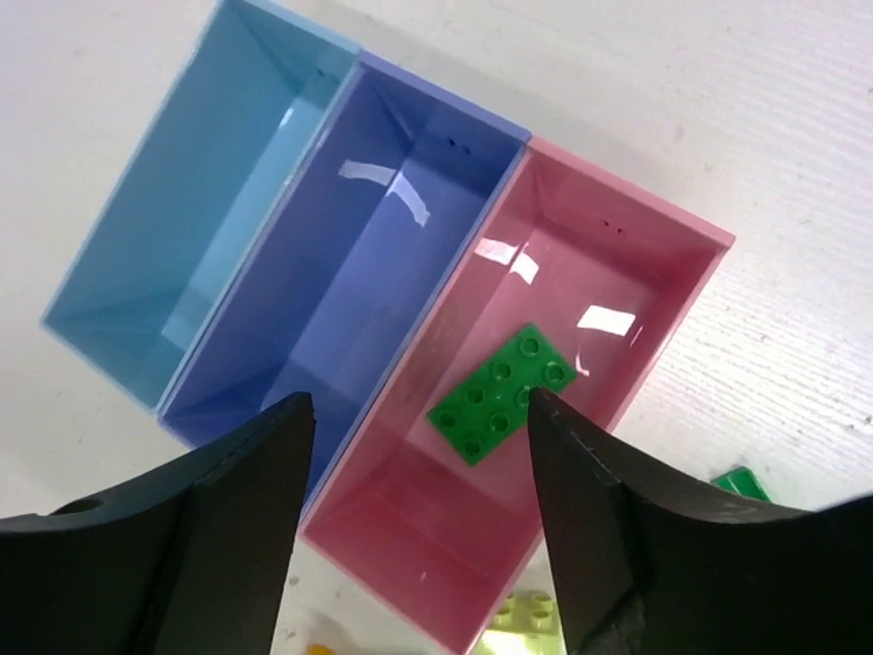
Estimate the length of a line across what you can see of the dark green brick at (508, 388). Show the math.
Physical size ≈ 6.3 cm
Endpoints: (449, 442), (554, 348)
Apparent size = √((554 - 449)² + (442 - 348)²) = 141 px
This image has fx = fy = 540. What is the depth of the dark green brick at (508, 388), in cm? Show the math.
Depth = focal length × physical size / apparent size = 540 × 6.3 / 141 = 24.1 cm
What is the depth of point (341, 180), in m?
0.234
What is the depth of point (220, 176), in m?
0.274
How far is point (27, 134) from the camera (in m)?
0.337
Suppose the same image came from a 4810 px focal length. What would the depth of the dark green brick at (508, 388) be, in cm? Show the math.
Depth = focal length × physical size / apparent size = 4810 × 6.3 / 141 = 214.9 cm
